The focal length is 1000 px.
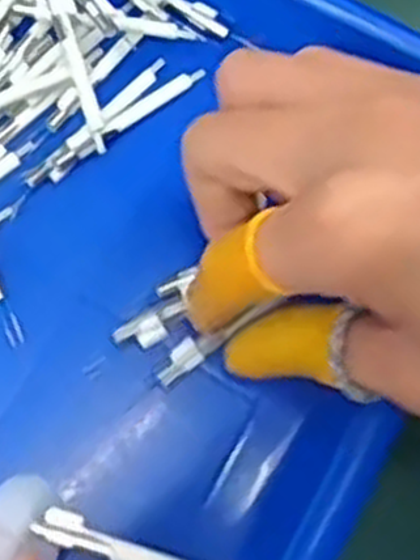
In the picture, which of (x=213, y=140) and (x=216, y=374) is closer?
(x=213, y=140)

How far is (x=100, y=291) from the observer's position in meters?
0.304

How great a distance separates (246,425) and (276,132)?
0.294ft

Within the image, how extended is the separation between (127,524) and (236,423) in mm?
41

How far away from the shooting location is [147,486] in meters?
0.291

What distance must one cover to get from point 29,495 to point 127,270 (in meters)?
0.086

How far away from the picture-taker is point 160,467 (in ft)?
0.960

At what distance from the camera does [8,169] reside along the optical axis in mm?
308

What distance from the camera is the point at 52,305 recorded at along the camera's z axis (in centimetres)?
30.0

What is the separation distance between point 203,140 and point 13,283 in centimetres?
7.7

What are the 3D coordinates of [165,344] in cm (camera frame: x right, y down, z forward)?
(-1.3, 1.9, 30.1)

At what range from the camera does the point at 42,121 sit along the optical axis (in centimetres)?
31.2

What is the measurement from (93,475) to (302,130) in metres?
0.115

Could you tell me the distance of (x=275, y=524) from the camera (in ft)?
0.948

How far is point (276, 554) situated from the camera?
287 mm

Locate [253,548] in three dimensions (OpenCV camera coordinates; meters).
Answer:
(0.011, 0.072, 0.288)

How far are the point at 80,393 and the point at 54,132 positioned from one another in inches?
3.20

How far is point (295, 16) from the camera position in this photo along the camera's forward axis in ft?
1.063

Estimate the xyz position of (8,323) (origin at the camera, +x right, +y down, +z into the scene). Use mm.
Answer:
(-60, 13, 297)
